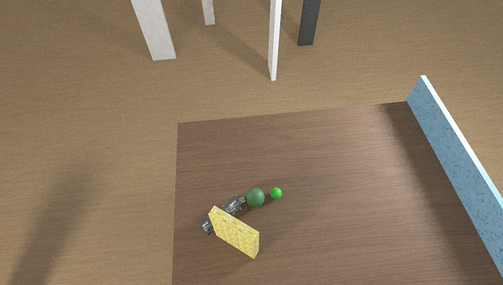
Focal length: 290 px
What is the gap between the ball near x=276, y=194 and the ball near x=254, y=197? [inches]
~1.1 in
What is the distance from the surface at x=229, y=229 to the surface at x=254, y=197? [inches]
~8.3 in
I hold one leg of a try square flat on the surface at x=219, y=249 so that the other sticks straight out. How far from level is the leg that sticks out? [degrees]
~90°
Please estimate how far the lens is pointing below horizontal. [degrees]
~56°
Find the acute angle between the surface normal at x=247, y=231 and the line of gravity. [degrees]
~0°
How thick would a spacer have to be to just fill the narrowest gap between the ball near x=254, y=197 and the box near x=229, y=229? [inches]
~4.6 in
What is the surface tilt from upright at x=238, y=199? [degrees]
~90°
